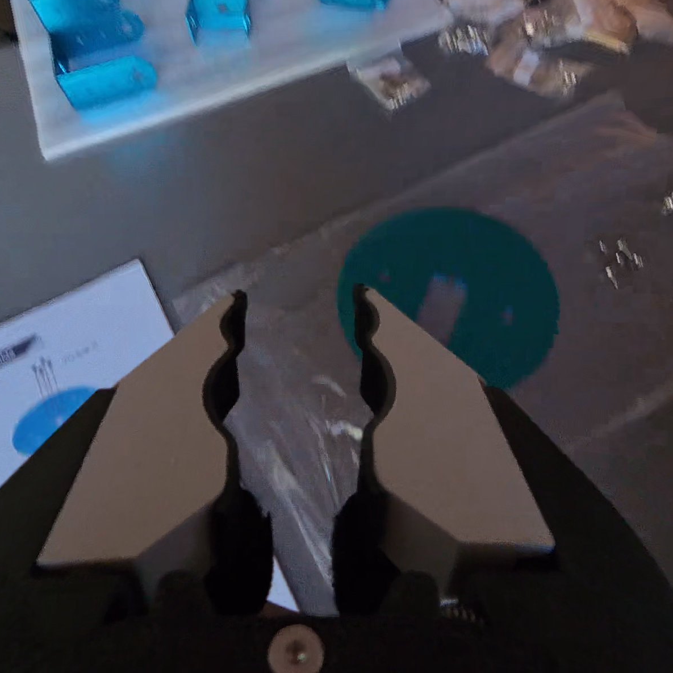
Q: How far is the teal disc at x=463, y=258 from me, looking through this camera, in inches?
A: About 10.6 inches from the camera.
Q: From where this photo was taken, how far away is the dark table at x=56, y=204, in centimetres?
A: 29.1 centimetres, roughly.
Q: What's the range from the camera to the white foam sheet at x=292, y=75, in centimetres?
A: Around 32.9 centimetres.
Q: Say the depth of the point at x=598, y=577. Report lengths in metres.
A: Around 0.064 metres.
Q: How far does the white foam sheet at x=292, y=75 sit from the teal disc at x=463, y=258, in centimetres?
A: Close to 18.8 centimetres.
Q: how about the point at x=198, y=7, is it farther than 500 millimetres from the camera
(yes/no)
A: no
